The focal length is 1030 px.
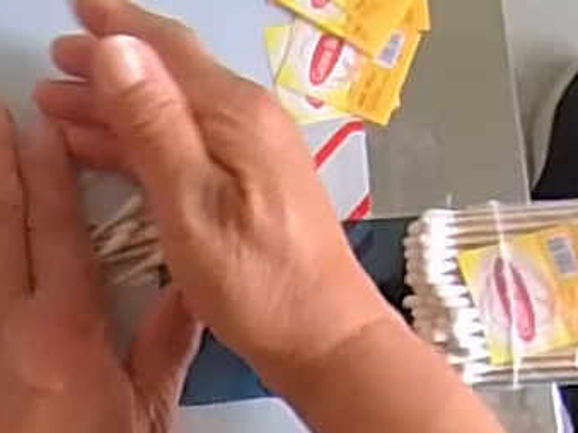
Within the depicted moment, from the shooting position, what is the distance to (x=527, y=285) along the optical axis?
0.354 m

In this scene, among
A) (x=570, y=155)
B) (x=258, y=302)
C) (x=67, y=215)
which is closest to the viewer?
(x=258, y=302)

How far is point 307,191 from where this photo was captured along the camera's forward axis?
0.983 feet

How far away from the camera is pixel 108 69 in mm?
290

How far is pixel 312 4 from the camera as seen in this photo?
38.5 cm

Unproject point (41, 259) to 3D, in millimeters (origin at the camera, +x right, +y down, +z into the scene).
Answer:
(-81, 14, 337)

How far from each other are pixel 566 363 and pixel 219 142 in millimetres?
147

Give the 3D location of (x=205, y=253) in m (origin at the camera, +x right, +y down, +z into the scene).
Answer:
(-0.023, 0.010, 0.286)

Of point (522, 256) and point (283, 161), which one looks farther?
point (522, 256)

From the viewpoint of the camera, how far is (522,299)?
1.158 feet

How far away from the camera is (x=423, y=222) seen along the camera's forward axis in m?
0.364

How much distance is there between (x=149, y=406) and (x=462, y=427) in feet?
0.338

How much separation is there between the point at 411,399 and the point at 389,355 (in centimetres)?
1.4

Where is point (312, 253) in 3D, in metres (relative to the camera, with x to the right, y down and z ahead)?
(0.007, 0.010, 0.292)

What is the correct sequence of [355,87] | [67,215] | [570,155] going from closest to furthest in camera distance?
[67,215] < [355,87] < [570,155]

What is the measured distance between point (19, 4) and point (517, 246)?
201 millimetres

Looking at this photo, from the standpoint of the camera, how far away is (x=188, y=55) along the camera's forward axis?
310 millimetres

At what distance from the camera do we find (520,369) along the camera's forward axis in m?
0.354

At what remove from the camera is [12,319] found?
1.058 ft

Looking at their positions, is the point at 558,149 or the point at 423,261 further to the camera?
the point at 558,149

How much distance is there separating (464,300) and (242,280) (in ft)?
0.324

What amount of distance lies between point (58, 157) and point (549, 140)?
56.8cm

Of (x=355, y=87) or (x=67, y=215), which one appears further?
(x=355, y=87)
